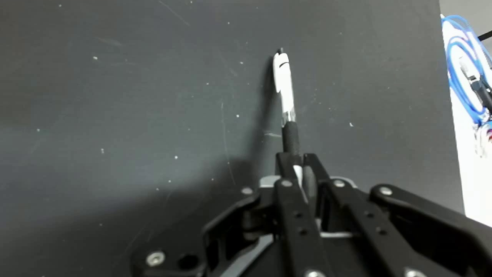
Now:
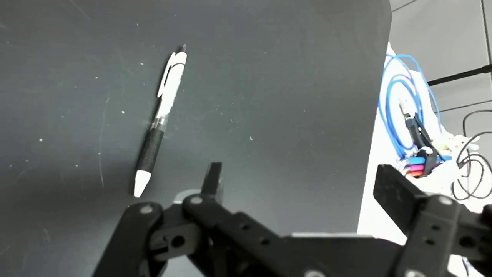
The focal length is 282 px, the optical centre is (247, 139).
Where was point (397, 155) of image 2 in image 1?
[473, 122]
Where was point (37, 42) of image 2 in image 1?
[150, 55]
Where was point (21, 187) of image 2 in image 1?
[171, 210]
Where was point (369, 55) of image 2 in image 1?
[428, 20]
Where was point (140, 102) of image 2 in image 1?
[249, 103]
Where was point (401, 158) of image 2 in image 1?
[479, 124]
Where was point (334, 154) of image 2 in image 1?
[424, 129]
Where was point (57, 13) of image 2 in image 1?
[159, 22]
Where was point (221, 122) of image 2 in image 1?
[321, 112]
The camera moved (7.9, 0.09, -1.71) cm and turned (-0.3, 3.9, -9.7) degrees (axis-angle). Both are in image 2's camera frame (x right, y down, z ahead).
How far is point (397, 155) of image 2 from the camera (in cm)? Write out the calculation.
Same point in image 1: (473, 122)
Lens distortion: small
With the camera's turn undone = (473, 122) rotated by (0.3, -3.9, 9.7) degrees = (443, 156)
Disparity in x = 443 − 397 = 46 px
Pixels from centre = 443 − 247 = 196 px
Depth = (focal length × move right − pixels from centre × move ahead) ÷ disparity = (282 × 7.9 − 196 × (-1.71)) ÷ 46 = (2227.8 − (-335.16)) ÷ 46 = 2562.96 ÷ 46 = 55.7 cm
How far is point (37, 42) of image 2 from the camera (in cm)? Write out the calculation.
Same point in image 1: (150, 55)
Lens distortion: small
With the camera's turn undone = (150, 55) rotated by (0.3, -3.9, 9.7) degrees = (144, 34)
Disparity in x = 144 − 37 = 107 px
Pixels from centre = 144 − 247 = -103 px
Depth = (focal length × move right − pixels from centre × move ahead) ÷ disparity = (282 × 7.9 − (-103) × (-1.71)) ÷ 107 = (2227.8 − 176.13) ÷ 107 = 2051.67 ÷ 107 = 19.2 cm
